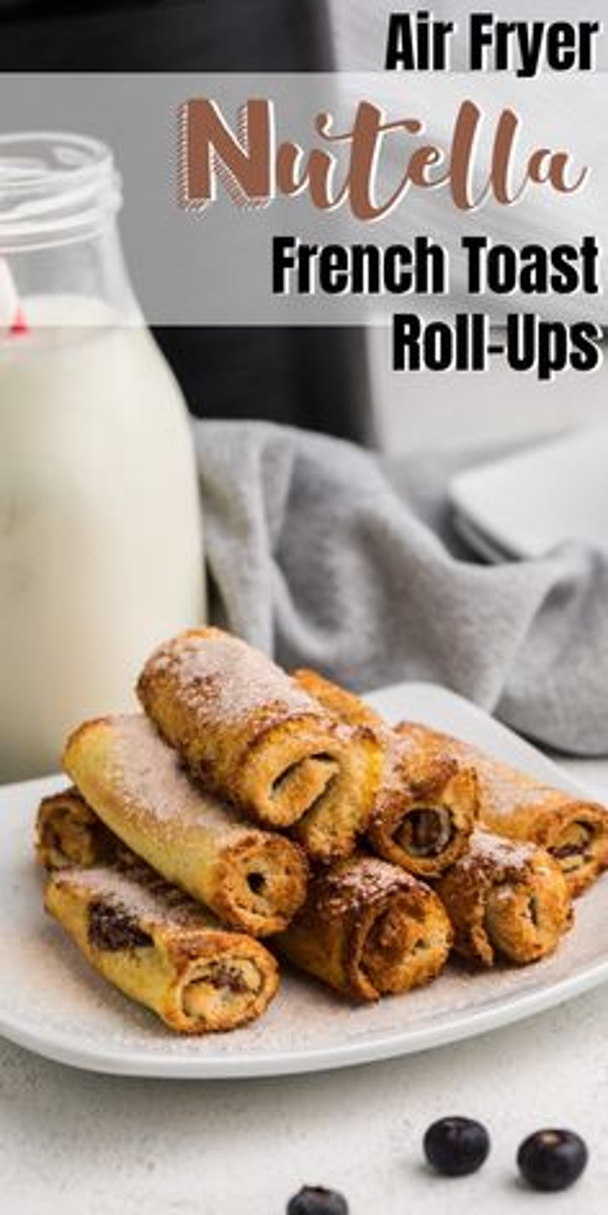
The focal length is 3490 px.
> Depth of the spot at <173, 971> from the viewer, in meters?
1.00
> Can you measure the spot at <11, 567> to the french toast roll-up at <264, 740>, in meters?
0.20
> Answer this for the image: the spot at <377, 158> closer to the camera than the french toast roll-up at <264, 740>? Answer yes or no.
No.
